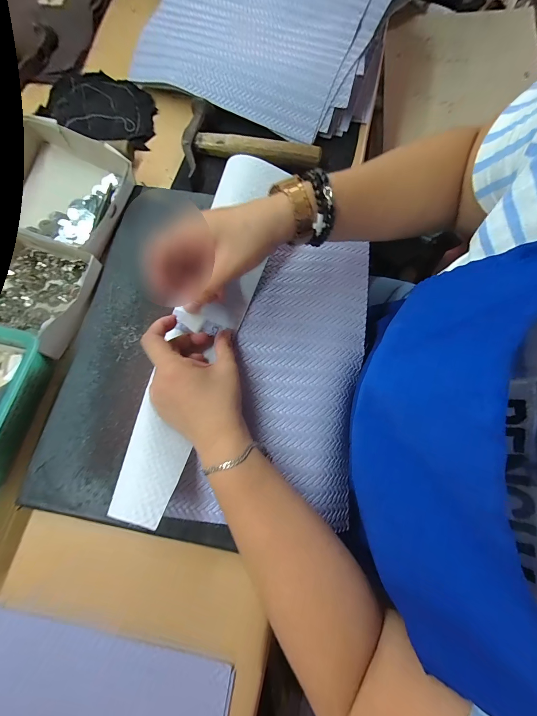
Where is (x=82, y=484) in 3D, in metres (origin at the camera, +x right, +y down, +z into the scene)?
(-0.187, 0.128, 0.283)

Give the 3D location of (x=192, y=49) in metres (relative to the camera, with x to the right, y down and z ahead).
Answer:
(-0.112, -0.455, 0.413)

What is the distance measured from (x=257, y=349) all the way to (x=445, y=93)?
658mm

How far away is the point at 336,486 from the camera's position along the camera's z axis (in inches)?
11.42

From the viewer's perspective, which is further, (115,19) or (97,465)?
(115,19)

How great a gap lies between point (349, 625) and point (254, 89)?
0.618 meters

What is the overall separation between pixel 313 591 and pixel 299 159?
1.599 feet

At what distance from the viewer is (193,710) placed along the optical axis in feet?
1.697

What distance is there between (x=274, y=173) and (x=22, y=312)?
0.353 m

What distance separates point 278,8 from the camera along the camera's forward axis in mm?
419

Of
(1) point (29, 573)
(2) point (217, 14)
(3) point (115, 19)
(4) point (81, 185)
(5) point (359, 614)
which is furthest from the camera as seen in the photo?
(3) point (115, 19)

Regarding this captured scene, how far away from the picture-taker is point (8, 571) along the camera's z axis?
27.4cm

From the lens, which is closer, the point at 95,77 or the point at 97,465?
the point at 97,465

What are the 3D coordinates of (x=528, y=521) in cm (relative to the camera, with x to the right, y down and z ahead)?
(12.2, 7.7, 13.1)

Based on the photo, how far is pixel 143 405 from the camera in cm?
29.0

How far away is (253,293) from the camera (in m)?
0.330

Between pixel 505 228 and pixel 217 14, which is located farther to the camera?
pixel 217 14

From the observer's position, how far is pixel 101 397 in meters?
0.305

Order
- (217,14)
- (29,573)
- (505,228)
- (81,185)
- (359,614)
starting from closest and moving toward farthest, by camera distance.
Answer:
(505,228)
(359,614)
(29,573)
(81,185)
(217,14)

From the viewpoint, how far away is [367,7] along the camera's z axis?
41.1cm

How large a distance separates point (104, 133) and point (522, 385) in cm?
60.4

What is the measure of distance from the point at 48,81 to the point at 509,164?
67.9 cm

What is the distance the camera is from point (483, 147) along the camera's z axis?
0.696 ft
